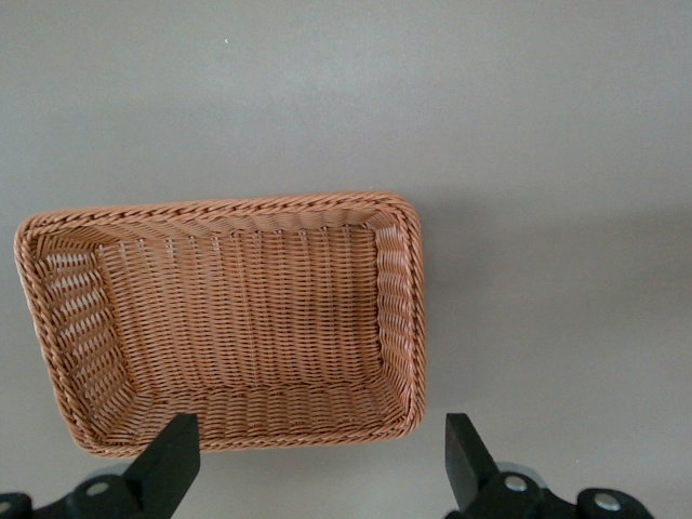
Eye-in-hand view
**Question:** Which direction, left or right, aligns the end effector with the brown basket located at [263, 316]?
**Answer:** Easy: left.

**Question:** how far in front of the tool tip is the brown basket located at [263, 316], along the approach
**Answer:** That'd be 26.3 centimeters.

